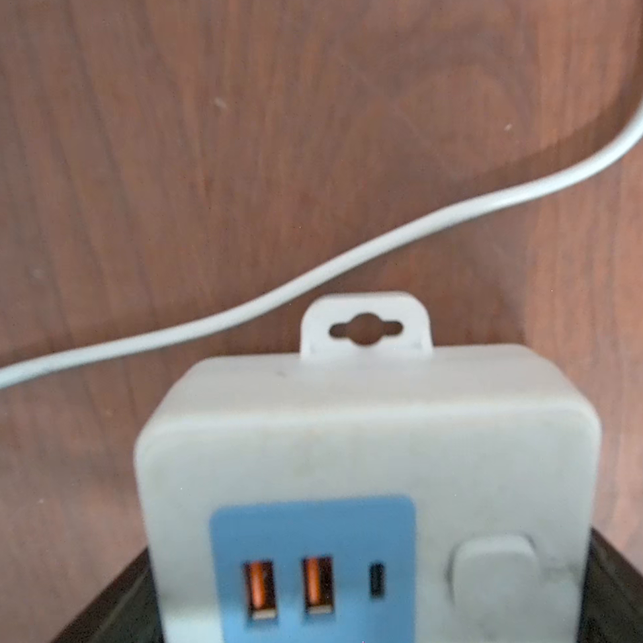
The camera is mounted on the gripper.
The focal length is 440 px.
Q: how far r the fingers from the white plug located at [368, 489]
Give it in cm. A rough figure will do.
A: 4 cm
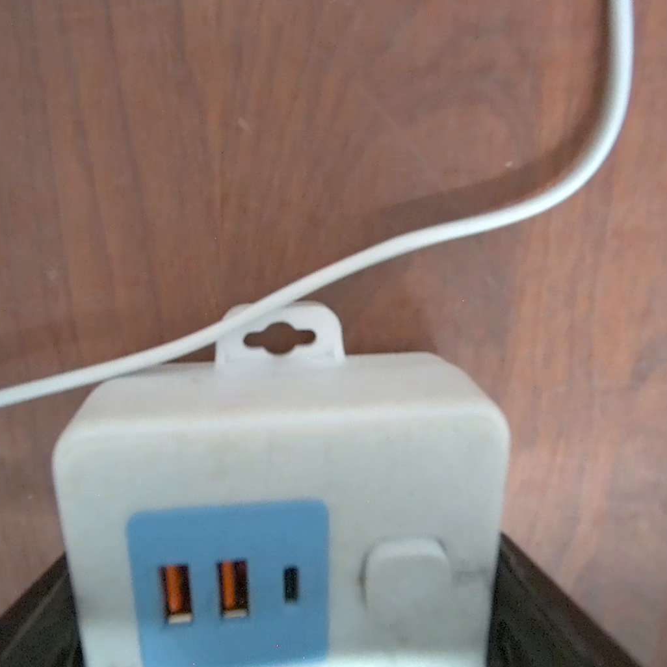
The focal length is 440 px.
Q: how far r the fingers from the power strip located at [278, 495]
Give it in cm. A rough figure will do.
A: 4 cm
